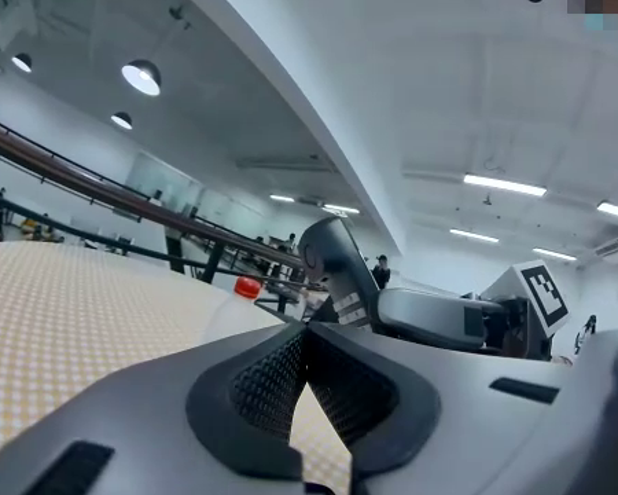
> Estimate the distance from the camera to the point at (x=297, y=194). Measure in m. Just the number.
6.84
> How far off is the point at (x=254, y=143) from whoever took this picture, in m? Just the number.
4.94
> Which sits further from the lens, the point at (x=334, y=114) or the point at (x=155, y=138)?
point at (x=155, y=138)
> Which of these is closer to the viewer: the point at (x=381, y=117) or the point at (x=121, y=138)?
point at (x=381, y=117)
> Let me know whether the point at (x=298, y=193) is farther from the camera than 5 m. Answer yes or no.
Yes.
